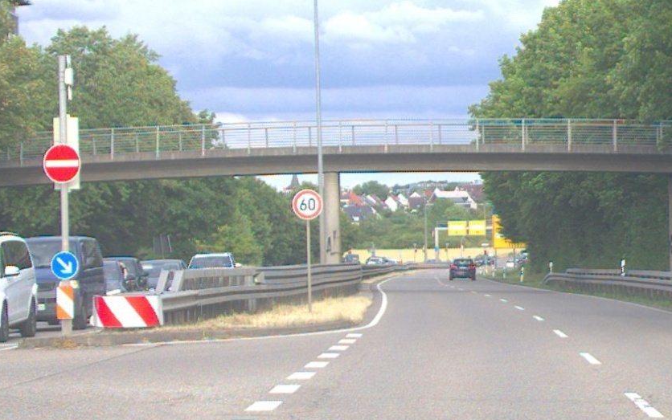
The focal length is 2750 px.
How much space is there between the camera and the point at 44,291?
49.6m

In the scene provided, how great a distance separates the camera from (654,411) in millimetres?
25415

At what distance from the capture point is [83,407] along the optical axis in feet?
86.0

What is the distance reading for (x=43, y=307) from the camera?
49.7m

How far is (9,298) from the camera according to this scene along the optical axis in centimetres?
4760

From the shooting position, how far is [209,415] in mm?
24872
